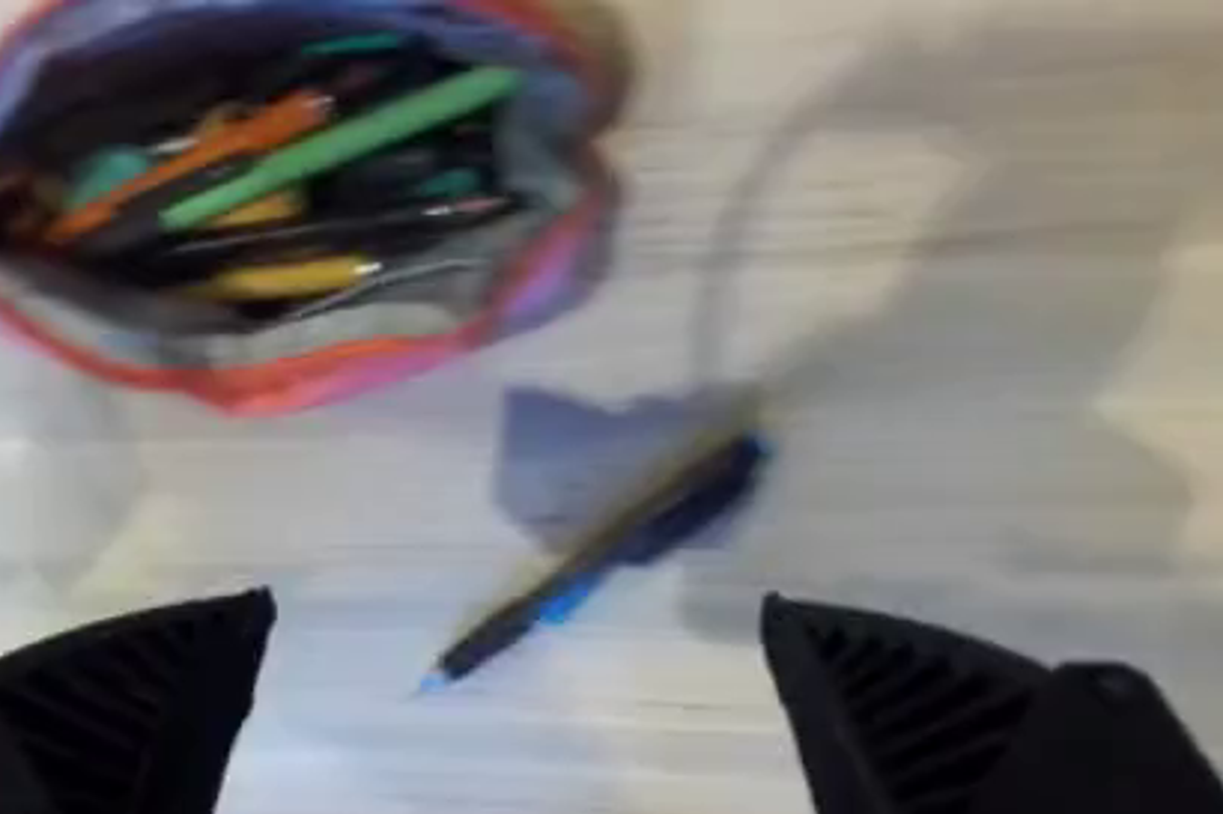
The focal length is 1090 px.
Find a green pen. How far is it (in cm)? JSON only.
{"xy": [481, 87], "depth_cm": 29.0}
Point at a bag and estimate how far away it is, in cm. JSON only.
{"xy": [502, 272], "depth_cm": 26.7}
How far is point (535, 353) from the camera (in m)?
0.34
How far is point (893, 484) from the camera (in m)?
0.32
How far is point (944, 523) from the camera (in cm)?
31.4
